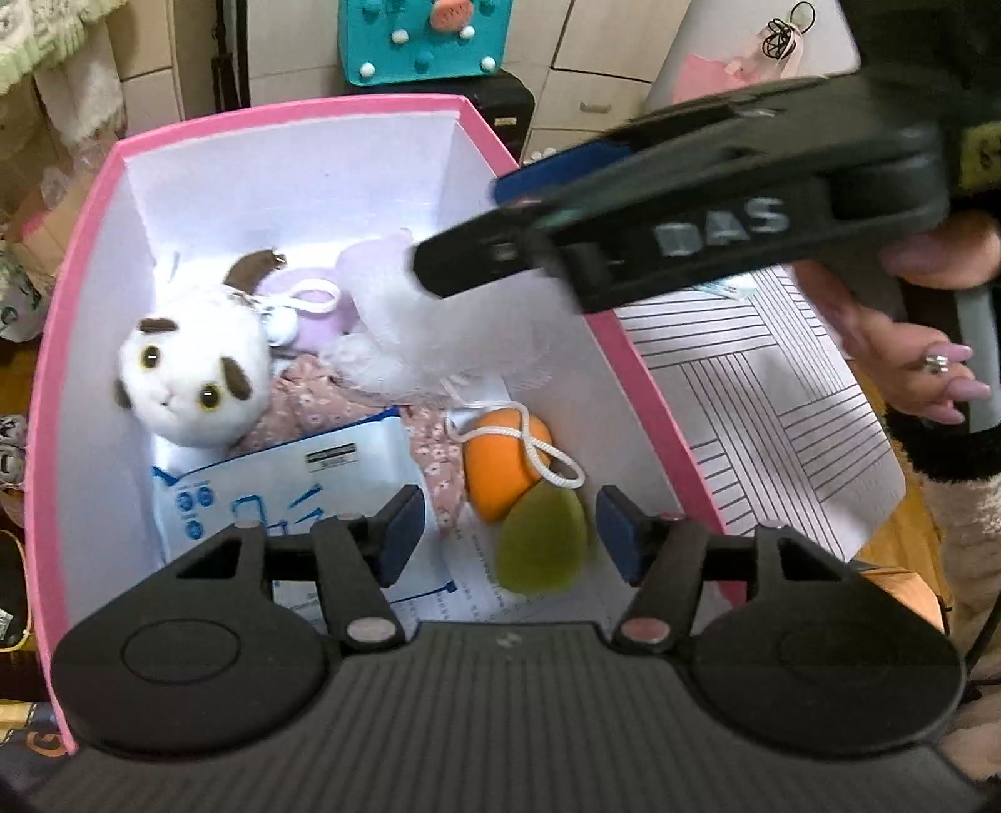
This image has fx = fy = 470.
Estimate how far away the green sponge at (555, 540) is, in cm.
20.6
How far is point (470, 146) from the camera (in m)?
0.233
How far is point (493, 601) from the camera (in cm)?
20.0
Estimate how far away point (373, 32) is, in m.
0.575
